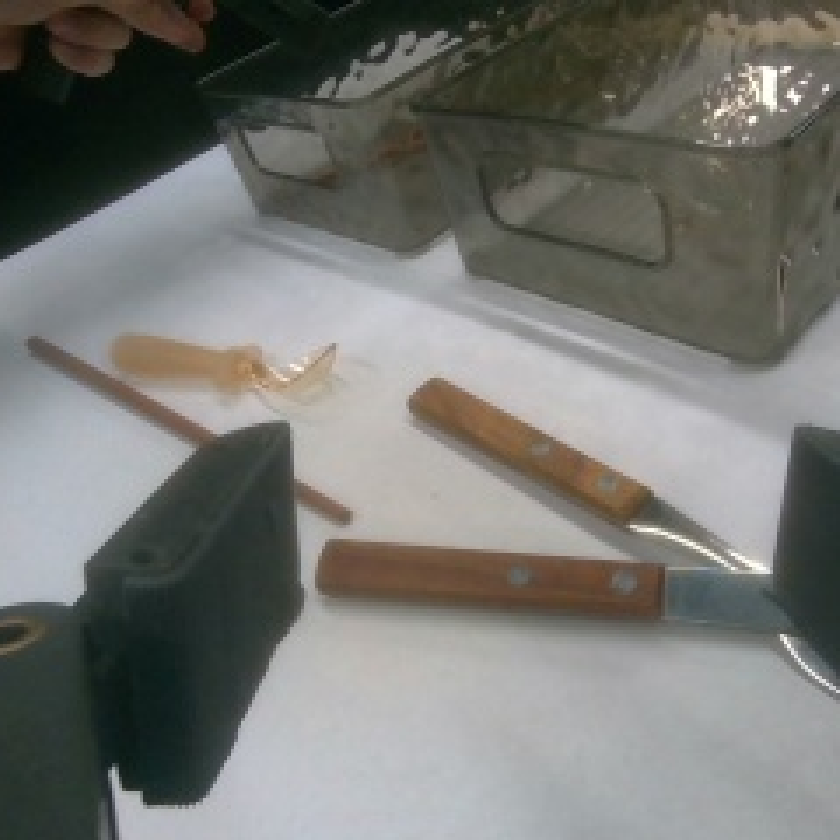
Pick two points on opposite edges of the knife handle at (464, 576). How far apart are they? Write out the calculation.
Real span ≈ 9.5 cm
Edge pixels: (320, 565), (659, 592)
Apparent span = √((659 − 320)² + (592 − 565)²) = 340 px
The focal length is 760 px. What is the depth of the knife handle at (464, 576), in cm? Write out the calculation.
Depth = focal length × real span ÷ apparent span = 760 × 9.5 ÷ 340 = 21.2 cm
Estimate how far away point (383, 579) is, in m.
0.21
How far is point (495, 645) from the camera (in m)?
0.20
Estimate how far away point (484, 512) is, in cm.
23.4
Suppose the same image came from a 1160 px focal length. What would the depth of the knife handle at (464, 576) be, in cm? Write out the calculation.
Depth = focal length × real span ÷ apparent span = 1160 × 9.5 ÷ 340 = 32.4 cm
